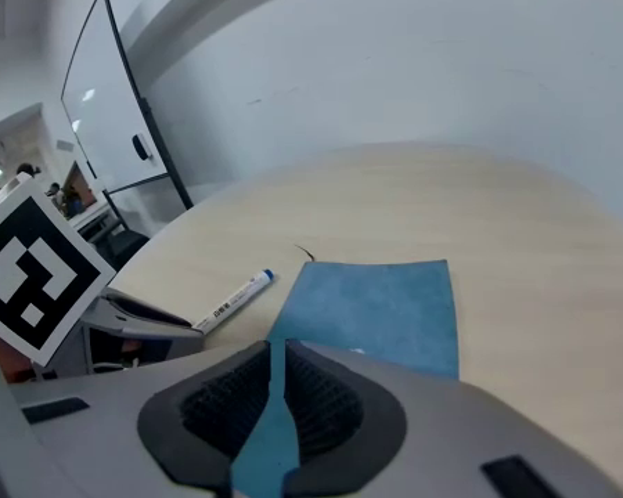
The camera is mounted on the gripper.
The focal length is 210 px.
Which is further into the scene, the whiteboard at (114, 109) or the notebook at (377, 310)?
A) the notebook
B) the whiteboard
B)
From this vantage point, how far off is the point at (147, 141)?
A) 41.0 inches
B) 24.8 inches
C) 9.0 inches
D) 15.0 inches
B)
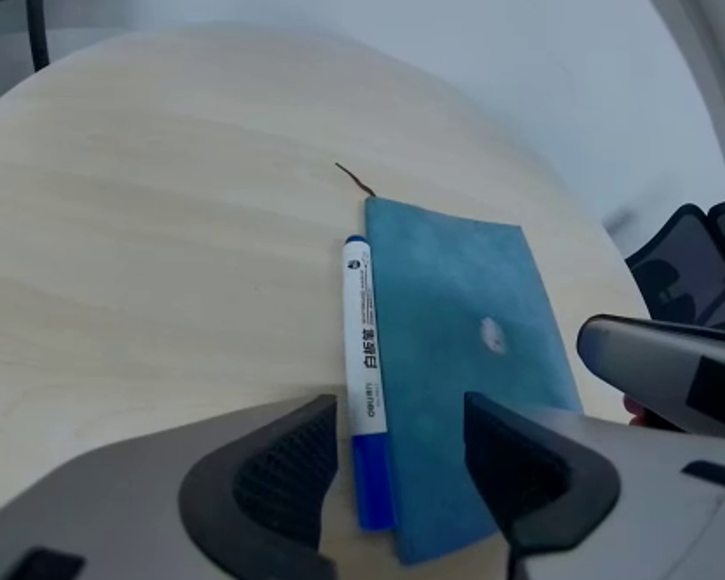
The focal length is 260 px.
Which is further into the scene, the point at (332, 66) or the notebook at (459, 348)?
A) the point at (332, 66)
B) the notebook at (459, 348)
A)
From this vantage point, how far off is the point at (430, 342)?
A) 1.2 inches
B) 2.6 inches
C) 0.5 inches
D) 5.6 inches
D)
